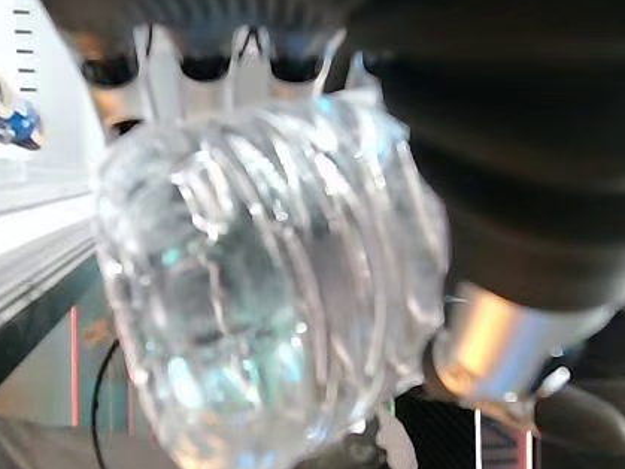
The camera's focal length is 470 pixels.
Input: Quick one: depth of point (542, 203)?
Output: 6.7 centimeters.
Input: How much distance separates the camera from point (516, 23)?
Output: 5.6 centimeters.
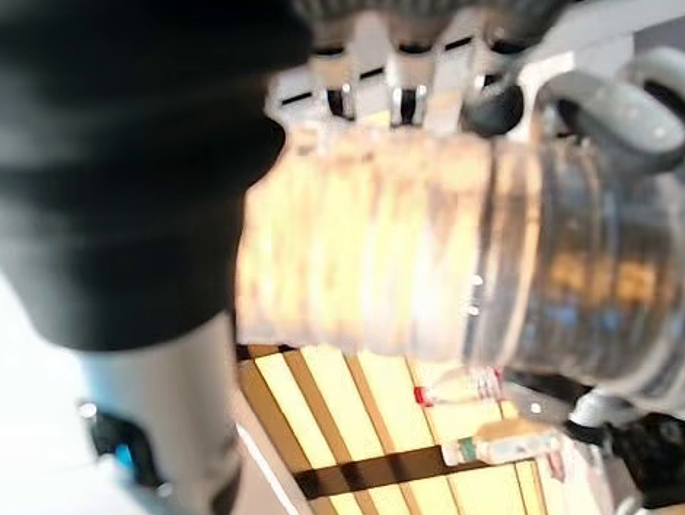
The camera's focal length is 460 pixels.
Input: Quick one: depth of point (249, 232)?
Output: 10.5 centimeters.
Input: How much distance separates the camera from point (201, 343)?
Output: 7.6 centimeters.
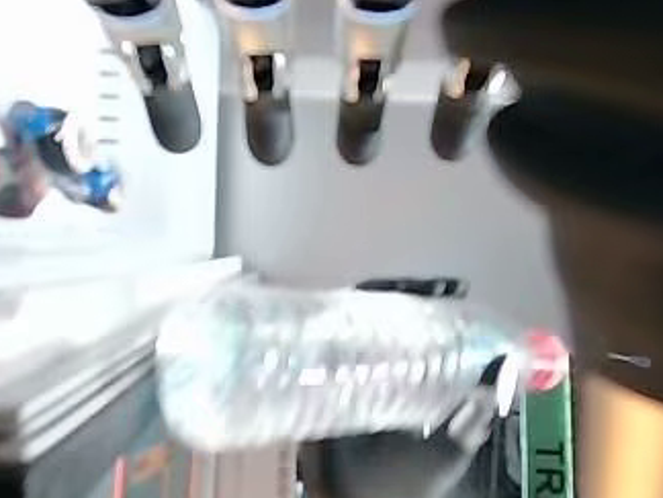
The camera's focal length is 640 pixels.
Input: Quick one: depth of point (465, 31)?
Output: 7.4 centimeters.
Input: How much distance separates the camera from point (573, 279)?
Output: 8.6 centimeters.
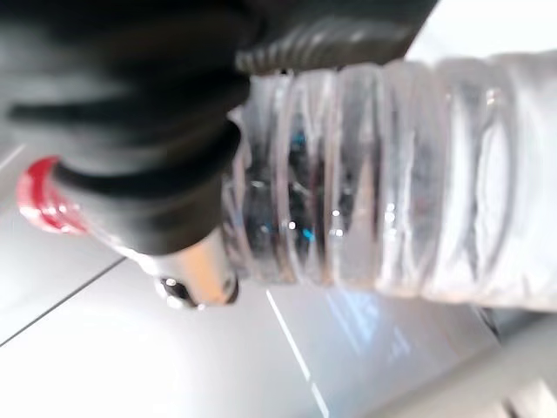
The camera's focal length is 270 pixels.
Input: Quick one: depth of point (343, 376)?
Output: 36.3 centimeters.
Input: How much distance separates the camera from point (439, 377)?
Output: 32.3 centimeters.
